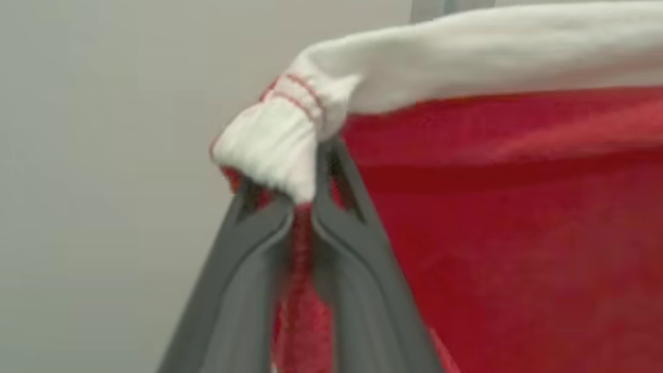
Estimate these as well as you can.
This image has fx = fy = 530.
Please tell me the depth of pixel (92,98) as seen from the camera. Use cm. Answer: ~32.5 cm
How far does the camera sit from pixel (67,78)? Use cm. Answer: ~31.5 cm
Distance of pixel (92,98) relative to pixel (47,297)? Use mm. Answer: ~148 mm
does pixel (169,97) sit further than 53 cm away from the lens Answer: nope
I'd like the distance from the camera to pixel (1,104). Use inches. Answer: ~12.1 in
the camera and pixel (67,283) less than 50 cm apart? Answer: yep
